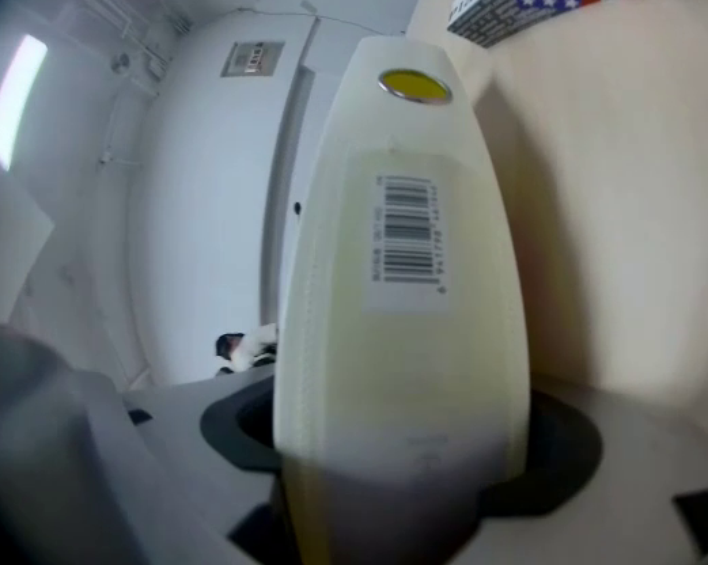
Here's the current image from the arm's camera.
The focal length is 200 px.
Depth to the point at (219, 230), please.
5.3 feet

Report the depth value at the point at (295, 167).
5.4 feet

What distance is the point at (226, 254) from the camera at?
5.5 feet

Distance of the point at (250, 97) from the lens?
4.4 feet

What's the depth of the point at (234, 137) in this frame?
4.7 feet

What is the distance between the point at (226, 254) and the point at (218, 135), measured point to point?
3.5 feet

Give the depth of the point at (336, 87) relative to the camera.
4.8 feet

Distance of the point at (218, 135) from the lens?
4.6 feet

